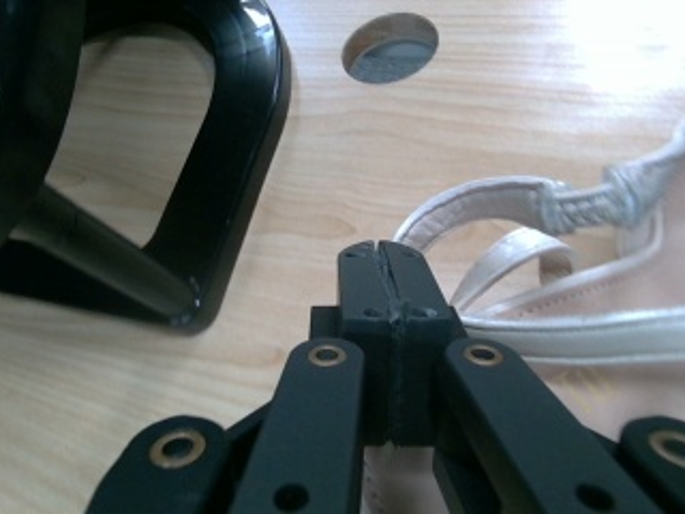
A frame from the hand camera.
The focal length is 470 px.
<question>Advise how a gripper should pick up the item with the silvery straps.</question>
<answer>Pinch a strap gently</answer>
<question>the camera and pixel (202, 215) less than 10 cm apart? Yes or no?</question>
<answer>no</answer>
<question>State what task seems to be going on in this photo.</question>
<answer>A gripper seems to be reaching for a strappy, sandal-like item on a table.</answer>
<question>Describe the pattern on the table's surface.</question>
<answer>Light wood grain</answer>
